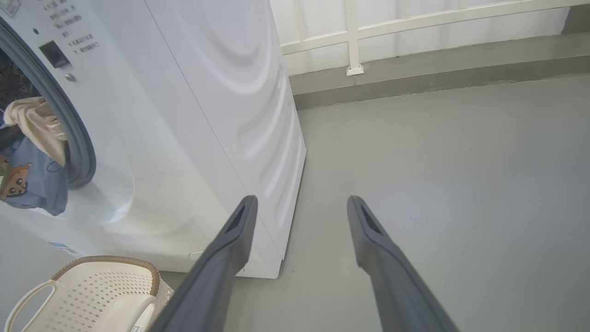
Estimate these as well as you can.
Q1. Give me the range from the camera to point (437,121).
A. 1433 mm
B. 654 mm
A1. B

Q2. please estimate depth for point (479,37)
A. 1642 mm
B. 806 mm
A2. B

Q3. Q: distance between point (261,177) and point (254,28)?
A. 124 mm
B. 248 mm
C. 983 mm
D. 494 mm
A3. B

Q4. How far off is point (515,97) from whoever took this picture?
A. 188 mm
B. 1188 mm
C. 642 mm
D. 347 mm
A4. C

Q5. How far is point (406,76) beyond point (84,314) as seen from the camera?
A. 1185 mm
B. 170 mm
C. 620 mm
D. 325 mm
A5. D

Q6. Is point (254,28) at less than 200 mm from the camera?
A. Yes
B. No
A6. B

